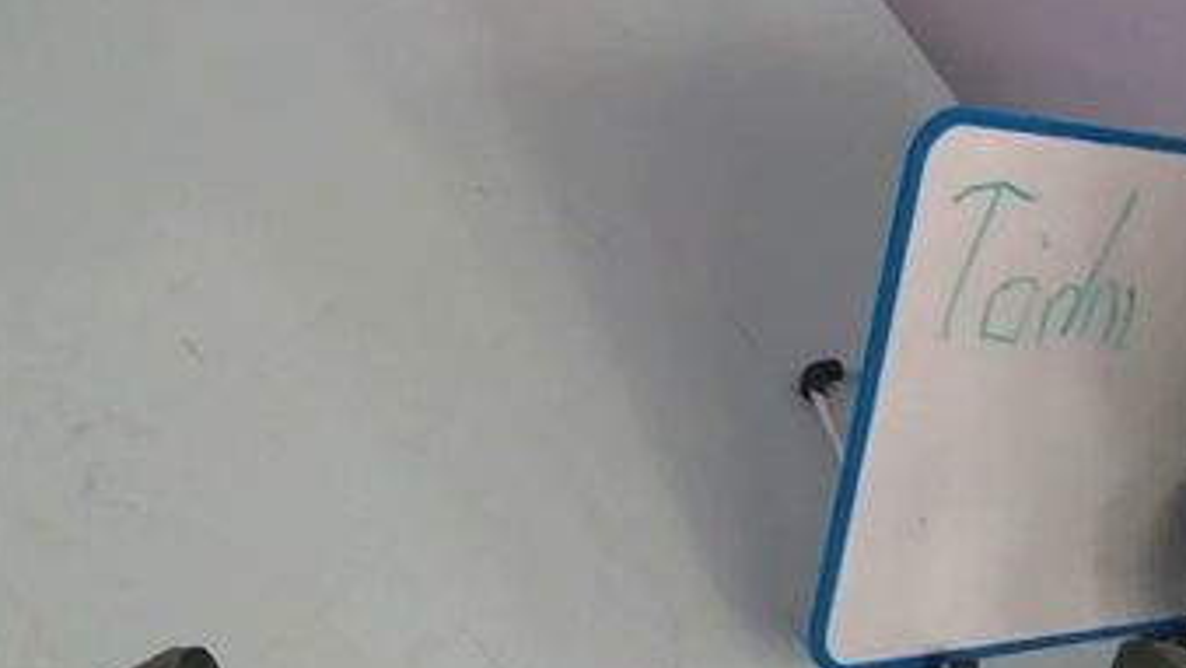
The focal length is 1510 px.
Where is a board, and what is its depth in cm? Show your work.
Position in the image: (1068, 438)
Edge pixels: (1078, 643), (1148, 134)
Apparent size = √((1148 − 1078)² + (643 − 134)²) = 514 px
Physical size ≈ 20.9 cm
Distance from the camera = focal length × physical size / apparent size = 1510 × 20.9 / 514 = 61.4 cm
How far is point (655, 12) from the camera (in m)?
0.728
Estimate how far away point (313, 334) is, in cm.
54.1
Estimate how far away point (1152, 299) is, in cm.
59.0
